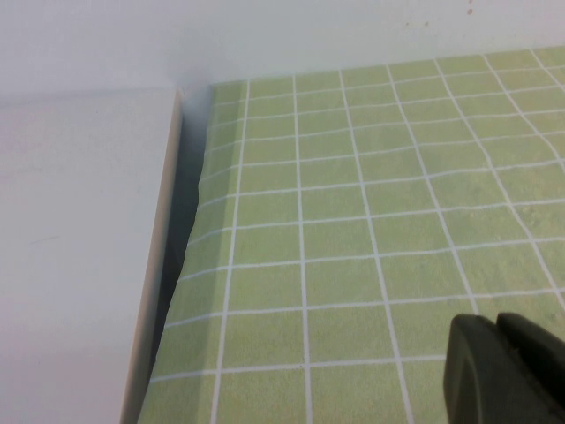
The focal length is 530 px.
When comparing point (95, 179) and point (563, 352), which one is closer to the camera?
point (563, 352)

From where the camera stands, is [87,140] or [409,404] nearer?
[409,404]

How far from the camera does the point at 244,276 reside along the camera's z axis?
1.191 feet

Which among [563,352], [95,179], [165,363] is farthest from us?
[95,179]

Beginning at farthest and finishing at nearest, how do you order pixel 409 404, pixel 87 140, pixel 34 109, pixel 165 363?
pixel 34 109 > pixel 87 140 > pixel 165 363 > pixel 409 404

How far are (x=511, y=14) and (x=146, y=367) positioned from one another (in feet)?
1.619

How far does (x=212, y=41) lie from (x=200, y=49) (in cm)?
1.5

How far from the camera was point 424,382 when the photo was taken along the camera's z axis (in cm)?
28.9

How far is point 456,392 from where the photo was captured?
4.11 inches

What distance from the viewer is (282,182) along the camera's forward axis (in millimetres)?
441

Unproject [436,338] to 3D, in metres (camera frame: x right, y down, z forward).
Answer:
(0.091, 0.069, 0.309)

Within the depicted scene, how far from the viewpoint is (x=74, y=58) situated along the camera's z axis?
1.840 ft

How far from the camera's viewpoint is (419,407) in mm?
279

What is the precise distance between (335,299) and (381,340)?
4.2 centimetres

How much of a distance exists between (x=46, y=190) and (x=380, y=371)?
32.4 cm

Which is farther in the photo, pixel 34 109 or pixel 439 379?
pixel 34 109

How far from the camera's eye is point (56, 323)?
0.345 m

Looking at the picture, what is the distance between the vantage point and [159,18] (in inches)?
21.11

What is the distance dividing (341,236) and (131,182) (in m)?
0.192

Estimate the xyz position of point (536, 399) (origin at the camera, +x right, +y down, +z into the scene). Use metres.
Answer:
(0.037, 0.026, 0.078)

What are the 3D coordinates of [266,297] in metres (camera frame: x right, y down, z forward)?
(-0.008, 0.051, 0.347)

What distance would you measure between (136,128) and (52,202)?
0.122 metres

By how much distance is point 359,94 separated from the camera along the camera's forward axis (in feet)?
1.785
